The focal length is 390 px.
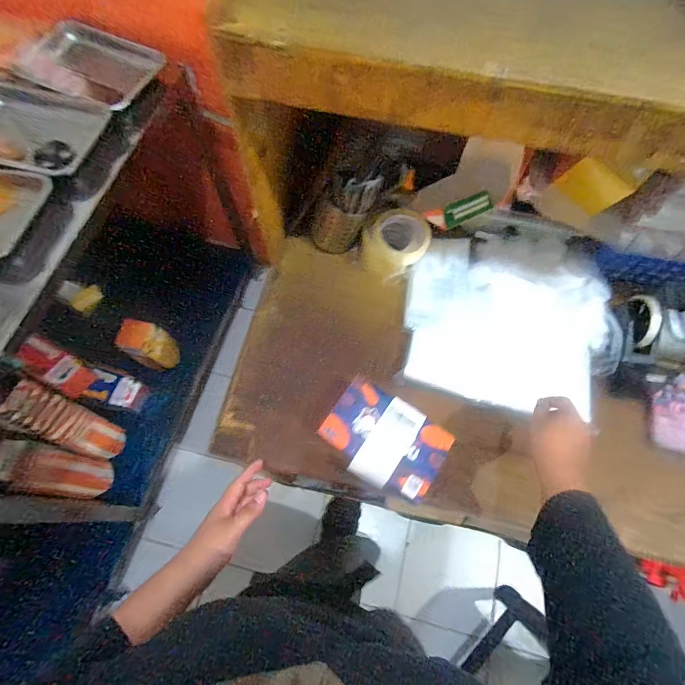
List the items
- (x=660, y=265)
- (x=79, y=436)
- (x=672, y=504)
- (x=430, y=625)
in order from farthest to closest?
(x=430, y=625)
(x=79, y=436)
(x=660, y=265)
(x=672, y=504)

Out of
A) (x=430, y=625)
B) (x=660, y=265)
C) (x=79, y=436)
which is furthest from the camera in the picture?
(x=430, y=625)

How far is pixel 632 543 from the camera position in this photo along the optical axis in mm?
583

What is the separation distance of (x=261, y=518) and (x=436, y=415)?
83.8 centimetres

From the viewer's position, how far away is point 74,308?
104.7cm

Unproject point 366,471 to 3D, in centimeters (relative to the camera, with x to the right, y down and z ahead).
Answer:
(3.5, 18.5, 54.8)

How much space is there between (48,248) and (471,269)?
0.788 meters

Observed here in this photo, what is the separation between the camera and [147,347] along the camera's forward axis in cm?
119.3

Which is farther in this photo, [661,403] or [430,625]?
[430,625]

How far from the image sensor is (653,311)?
23.96 inches

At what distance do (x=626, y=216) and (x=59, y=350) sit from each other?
4.340 ft

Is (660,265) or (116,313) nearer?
(660,265)

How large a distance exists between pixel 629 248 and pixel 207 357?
3.939 feet

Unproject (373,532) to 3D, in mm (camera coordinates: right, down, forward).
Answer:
(102, 625, 1255)

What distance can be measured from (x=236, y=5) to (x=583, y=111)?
0.355 metres

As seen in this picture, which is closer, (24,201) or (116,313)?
(24,201)

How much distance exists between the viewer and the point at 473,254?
0.722 meters

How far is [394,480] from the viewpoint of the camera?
0.540 metres

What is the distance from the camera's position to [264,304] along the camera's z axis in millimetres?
707

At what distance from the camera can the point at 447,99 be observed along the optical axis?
391mm

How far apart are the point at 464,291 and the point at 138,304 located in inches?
37.18

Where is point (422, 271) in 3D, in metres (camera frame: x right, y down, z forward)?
(0.147, -0.129, 0.707)

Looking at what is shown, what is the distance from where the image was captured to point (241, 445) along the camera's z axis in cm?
61.2
